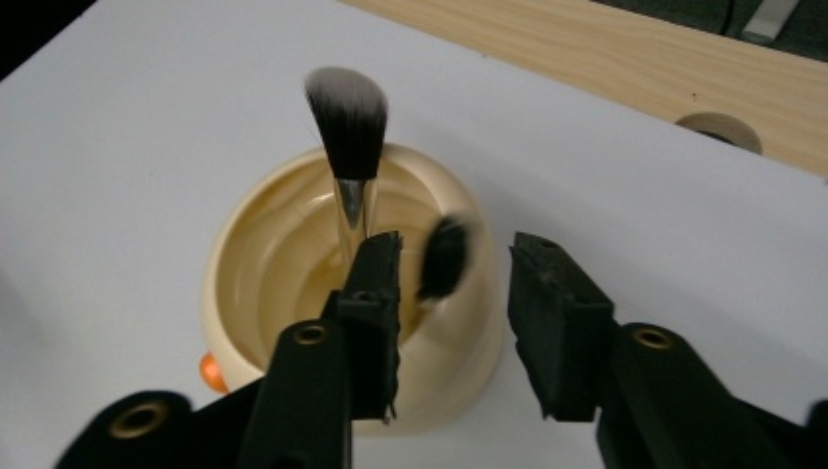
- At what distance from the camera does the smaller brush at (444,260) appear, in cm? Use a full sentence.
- The range from the camera to the smaller brush at (444,260) is 12.0 cm.
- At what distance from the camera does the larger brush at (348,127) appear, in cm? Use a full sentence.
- The range from the camera to the larger brush at (348,127) is 13.0 cm.
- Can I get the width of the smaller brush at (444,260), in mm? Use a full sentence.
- In reality, the smaller brush at (444,260) is 13 mm wide.
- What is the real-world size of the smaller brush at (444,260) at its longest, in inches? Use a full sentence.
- In the real world, the longest dimension of the smaller brush at (444,260) is about 1.0 in.
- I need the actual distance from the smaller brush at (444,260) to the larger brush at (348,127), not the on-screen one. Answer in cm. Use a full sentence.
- A straight line from the smaller brush at (444,260) to the larger brush at (348,127) would be 5.0 cm long.
